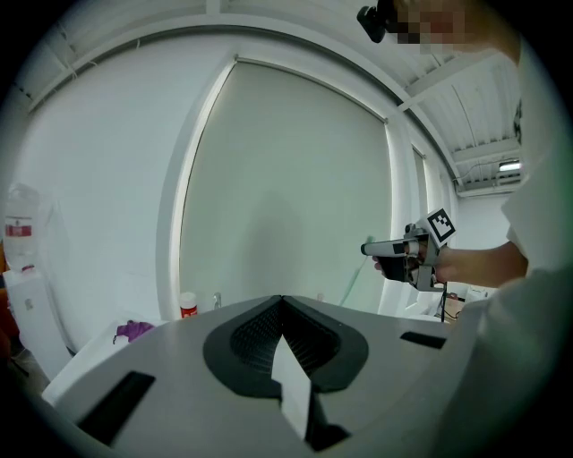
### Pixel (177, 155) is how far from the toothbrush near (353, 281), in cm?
124.4 cm

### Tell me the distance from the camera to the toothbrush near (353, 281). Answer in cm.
87.1 cm

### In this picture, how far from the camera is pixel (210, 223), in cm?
60.7 cm

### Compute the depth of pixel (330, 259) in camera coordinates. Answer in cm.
80.7 cm

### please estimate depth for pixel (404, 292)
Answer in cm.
84.1 cm

